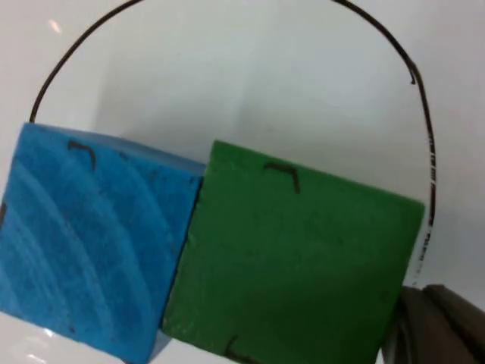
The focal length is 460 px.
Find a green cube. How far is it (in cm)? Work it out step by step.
Location: (293, 263)
Opposite edges: (188, 239), (395, 302)
Size in pixels = √((395 - 188)² + (302 - 239)²) = 216 px
Actual size ≈ 5.0 cm
Distance from the camera = focal length × actual size / size in pixels = 460 × 5.0 / 216 = 10.6 cm
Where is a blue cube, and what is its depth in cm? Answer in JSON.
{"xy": [96, 208], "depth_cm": 11.7}
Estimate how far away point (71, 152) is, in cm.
11.8
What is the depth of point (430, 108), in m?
0.149
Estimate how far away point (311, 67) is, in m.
0.156
